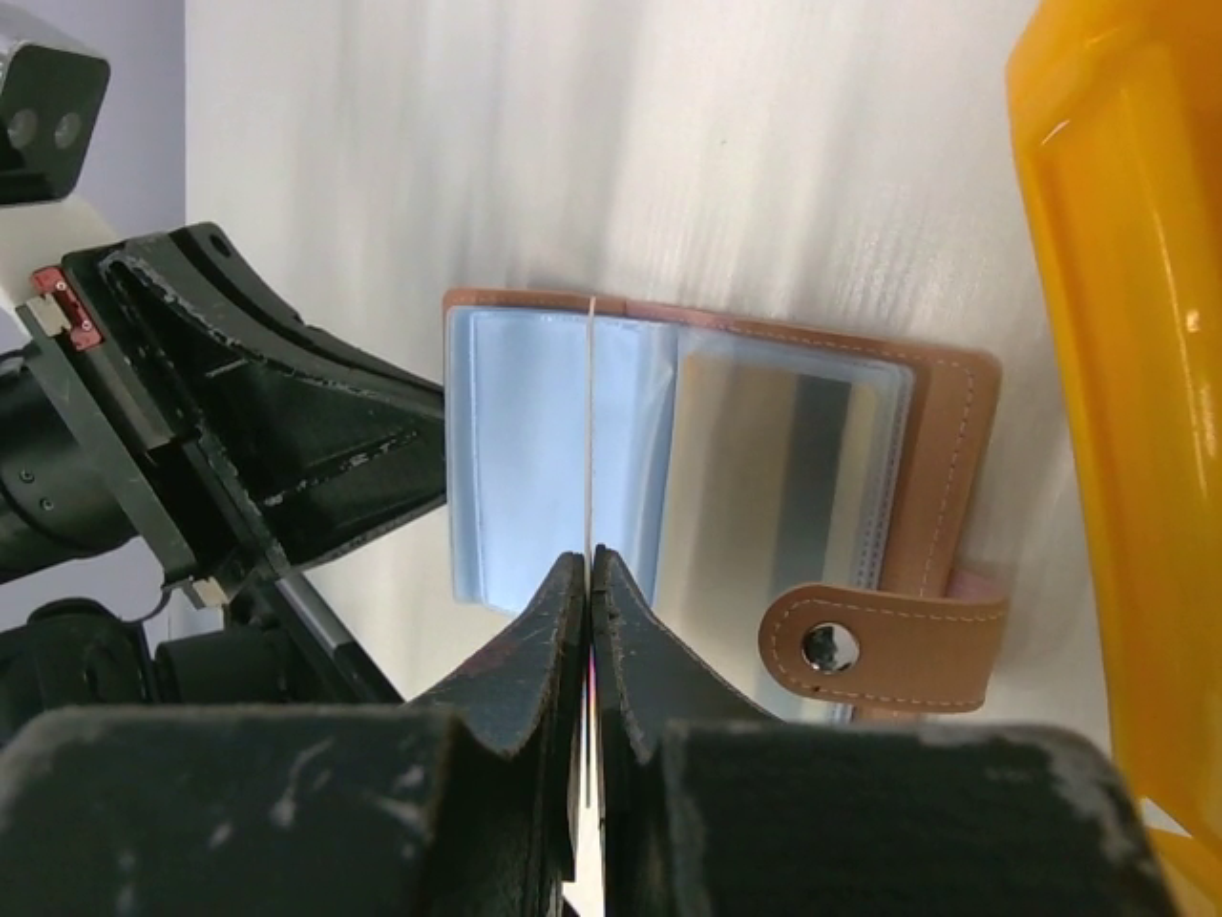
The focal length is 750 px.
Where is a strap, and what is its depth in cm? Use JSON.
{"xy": [900, 640], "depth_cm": 12.9}
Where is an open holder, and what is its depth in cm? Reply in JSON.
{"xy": [940, 440], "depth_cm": 14.2}
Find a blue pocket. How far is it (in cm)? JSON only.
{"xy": [512, 461], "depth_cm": 21.7}
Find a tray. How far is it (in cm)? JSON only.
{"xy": [1127, 287], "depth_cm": 9.0}
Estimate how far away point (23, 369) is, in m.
0.20
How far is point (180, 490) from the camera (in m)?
0.21
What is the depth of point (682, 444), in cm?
18.3
